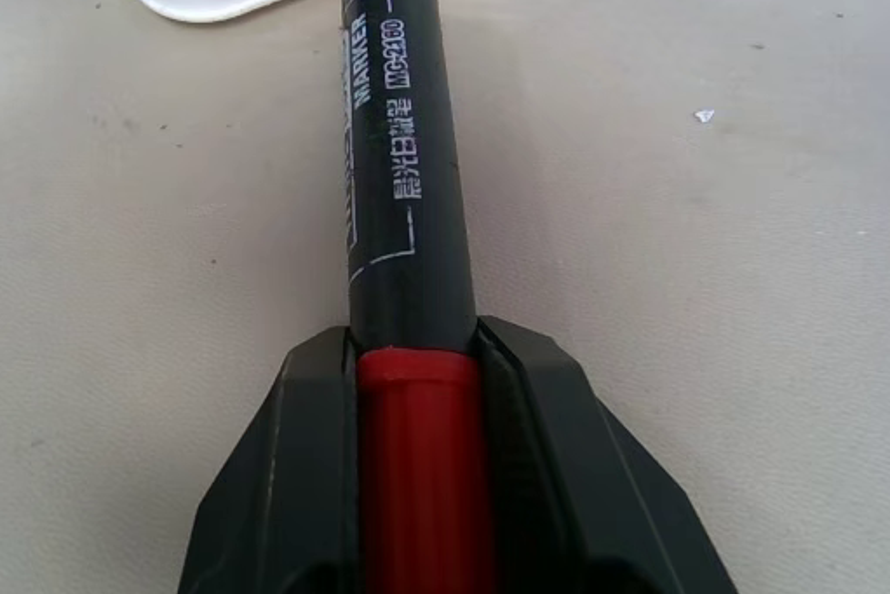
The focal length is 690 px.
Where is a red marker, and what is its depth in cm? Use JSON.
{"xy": [429, 575], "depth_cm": 7.0}
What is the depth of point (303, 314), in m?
0.110
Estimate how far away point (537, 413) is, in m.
0.068
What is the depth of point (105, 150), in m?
0.132
